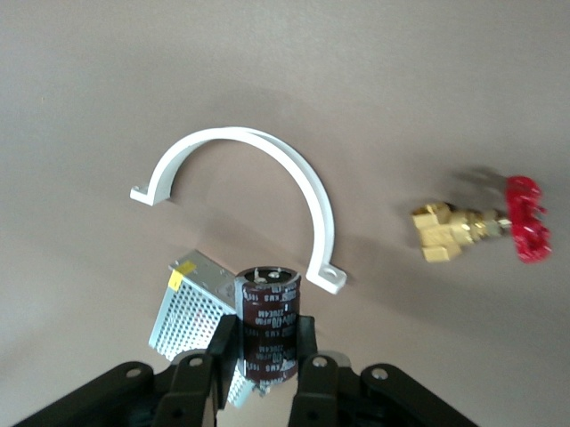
**Question:** Could you estimate how far pixel (120, 189) is from the camera? (in centimeters) Leave out the unit.
**Answer:** 33.7

**Question:** If I'm looking through this camera, how far away is pixel (31, 32)? (in centimeters) Leave out the unit.
**Answer:** 31.6

**Question:** Is a white curved clamp in the frame? Return a boolean.
**Answer:** True

**Question:** Can you see a capacitor? Return a boolean.
**Answer:** True

